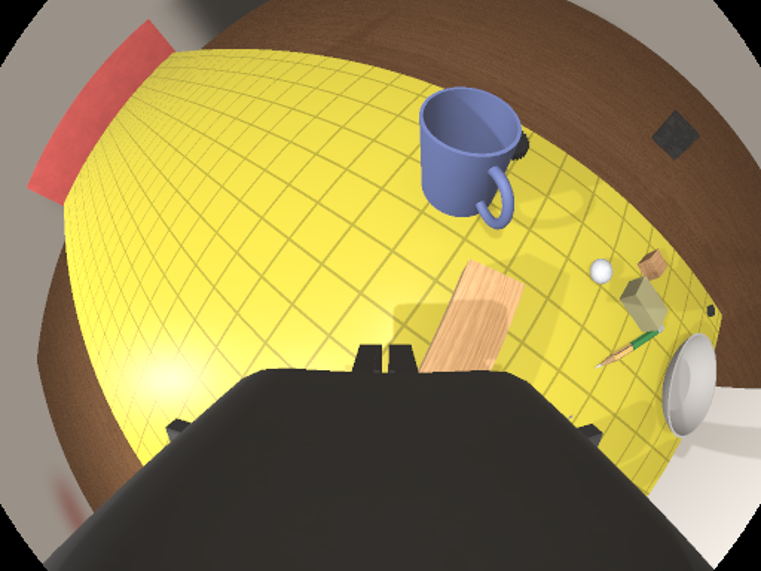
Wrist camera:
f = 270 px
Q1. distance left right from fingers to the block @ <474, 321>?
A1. Looks like 2.7 in to the right.

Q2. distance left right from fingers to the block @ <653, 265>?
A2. Looks like 11.9 in to the right.

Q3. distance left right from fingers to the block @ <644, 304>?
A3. Looks like 10.5 in to the right.

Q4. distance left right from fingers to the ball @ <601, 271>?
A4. Looks like 8.4 in to the right.

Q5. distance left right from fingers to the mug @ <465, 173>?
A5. Looks like 2.4 in to the right.

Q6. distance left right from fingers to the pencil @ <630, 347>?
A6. Looks like 10.3 in to the right.

